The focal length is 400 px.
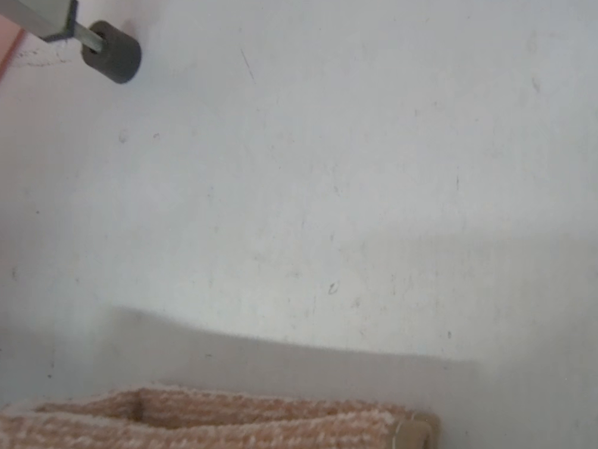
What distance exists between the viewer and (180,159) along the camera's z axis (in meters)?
0.145

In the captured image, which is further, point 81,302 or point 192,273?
point 81,302

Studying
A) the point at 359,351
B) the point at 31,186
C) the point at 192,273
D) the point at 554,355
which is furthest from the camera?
the point at 31,186

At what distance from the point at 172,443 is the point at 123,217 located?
0.080 metres

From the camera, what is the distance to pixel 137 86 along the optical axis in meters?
0.160

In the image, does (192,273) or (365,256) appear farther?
(192,273)

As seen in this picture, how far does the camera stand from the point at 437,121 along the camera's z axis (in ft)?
0.350

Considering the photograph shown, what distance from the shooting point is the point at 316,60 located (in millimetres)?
127

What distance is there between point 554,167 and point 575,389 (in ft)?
0.165

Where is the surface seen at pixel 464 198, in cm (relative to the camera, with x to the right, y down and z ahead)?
(4.4, -0.6, 10.0)

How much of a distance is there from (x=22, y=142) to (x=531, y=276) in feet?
0.631

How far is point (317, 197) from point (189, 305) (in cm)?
5.3

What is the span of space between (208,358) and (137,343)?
0.093ft

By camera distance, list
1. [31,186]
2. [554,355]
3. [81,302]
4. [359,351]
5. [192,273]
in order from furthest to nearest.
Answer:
[31,186]
[81,302]
[192,273]
[359,351]
[554,355]

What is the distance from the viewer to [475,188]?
99 millimetres

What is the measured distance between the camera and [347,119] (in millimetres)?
119

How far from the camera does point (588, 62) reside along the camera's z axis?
0.091 metres

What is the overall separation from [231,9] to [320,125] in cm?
5.3

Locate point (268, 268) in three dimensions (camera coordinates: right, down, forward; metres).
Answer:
(-0.008, 0.013, 0.123)

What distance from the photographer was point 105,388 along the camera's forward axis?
5.73 inches

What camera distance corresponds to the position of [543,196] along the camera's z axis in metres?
0.091

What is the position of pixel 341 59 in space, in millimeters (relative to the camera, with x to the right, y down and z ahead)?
(14, -45, 124)
